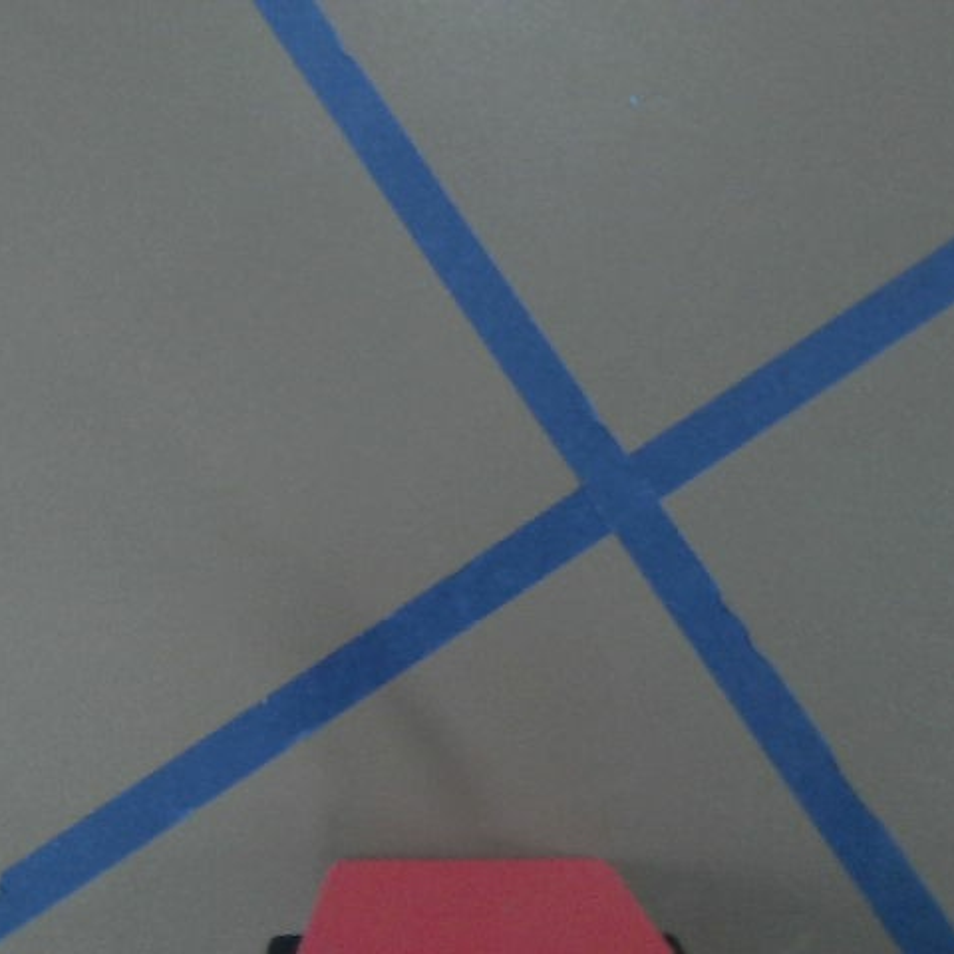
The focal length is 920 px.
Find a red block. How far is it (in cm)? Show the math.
Pixel: (559, 905)
Edges: (317, 906), (638, 906)
Apparent span = 638 - 317 = 321 px
Physical span ≈ 5.1 cm
Depth = focal length × physical span / apparent span = 920 × 5.1 / 321 = 14.6 cm
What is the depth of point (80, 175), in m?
0.180
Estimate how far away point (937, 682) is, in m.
0.167
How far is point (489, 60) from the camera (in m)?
0.180
